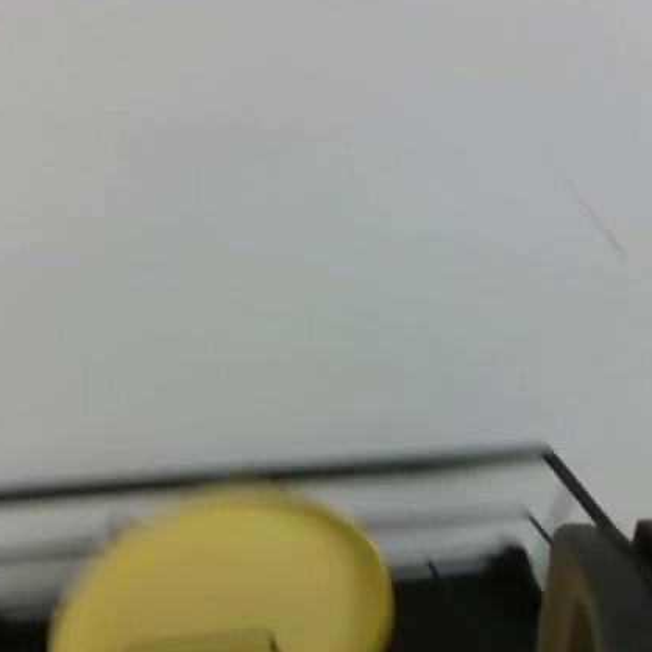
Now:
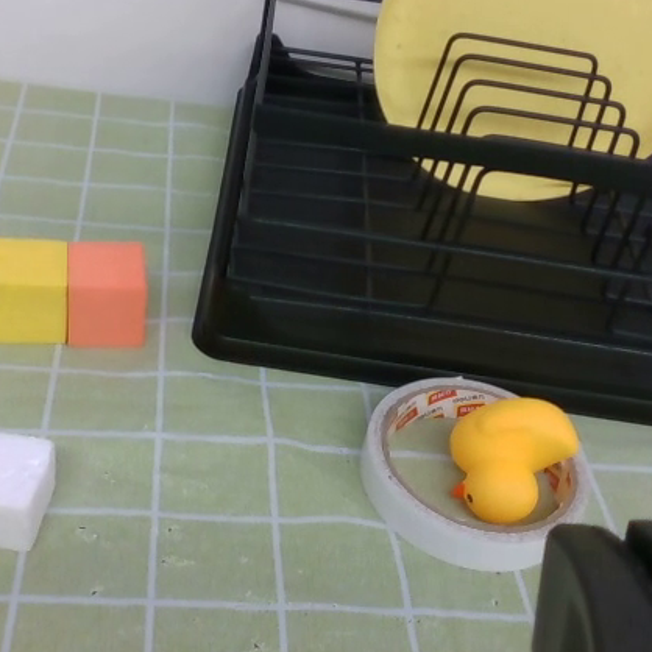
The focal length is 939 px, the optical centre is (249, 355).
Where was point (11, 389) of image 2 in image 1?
out of view
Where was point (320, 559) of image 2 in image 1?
out of view
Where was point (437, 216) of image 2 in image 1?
out of view
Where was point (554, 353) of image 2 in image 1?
out of view
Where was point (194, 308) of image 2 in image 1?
out of view
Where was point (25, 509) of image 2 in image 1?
out of view
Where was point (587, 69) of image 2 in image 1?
[270, 638]
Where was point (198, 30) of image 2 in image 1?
out of view
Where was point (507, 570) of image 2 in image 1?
out of view
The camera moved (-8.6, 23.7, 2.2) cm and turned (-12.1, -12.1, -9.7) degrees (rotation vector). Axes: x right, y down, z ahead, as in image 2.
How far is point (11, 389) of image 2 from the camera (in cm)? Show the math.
Same point in image 1: out of view, so can't triangulate
Depth ≈ 43.7 cm
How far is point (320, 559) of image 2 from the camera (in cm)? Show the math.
Same point in image 1: out of view, so can't triangulate
Depth ≈ 38.4 cm
